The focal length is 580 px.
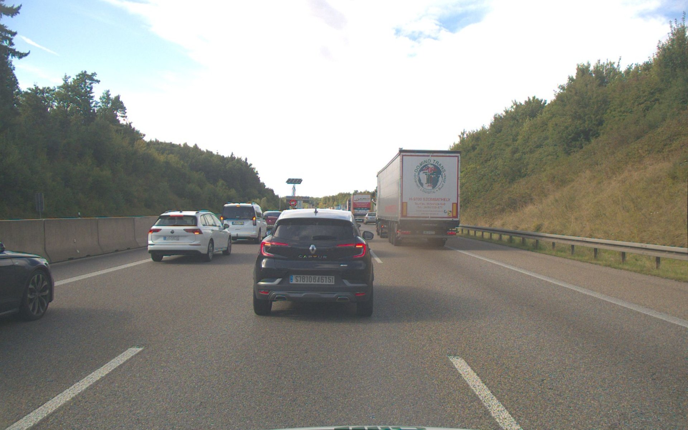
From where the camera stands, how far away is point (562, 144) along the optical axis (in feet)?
173

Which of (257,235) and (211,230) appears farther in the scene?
(257,235)

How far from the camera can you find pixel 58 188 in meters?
62.0

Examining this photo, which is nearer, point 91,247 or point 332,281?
point 332,281

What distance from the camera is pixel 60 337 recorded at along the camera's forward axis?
22.9 ft

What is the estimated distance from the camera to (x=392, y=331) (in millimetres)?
7611

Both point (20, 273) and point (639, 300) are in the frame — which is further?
point (639, 300)

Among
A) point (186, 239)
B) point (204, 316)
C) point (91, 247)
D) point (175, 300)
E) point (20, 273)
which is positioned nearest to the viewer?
point (20, 273)

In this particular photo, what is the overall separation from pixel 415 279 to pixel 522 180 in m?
40.7

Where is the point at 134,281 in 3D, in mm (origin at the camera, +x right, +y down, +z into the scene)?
(-4697, 1441, 12603)

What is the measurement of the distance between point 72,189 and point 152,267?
60.4m

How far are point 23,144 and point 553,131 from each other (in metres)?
57.3

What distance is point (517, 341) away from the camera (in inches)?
282

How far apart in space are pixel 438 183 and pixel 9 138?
191 feet

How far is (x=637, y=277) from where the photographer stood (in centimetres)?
1417

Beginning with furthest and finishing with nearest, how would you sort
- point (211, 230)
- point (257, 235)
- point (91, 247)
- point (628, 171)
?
point (628, 171), point (257, 235), point (91, 247), point (211, 230)

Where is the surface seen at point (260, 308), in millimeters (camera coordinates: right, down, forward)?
(-1264, 1318, 8233)

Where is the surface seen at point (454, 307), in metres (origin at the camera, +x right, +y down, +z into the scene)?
(1.72, 1.51, 9.47)

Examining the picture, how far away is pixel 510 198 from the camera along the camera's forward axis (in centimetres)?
4556

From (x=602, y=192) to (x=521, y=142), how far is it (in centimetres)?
2951

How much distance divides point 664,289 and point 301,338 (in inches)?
332

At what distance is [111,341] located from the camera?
22.2ft

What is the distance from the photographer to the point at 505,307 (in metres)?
9.52
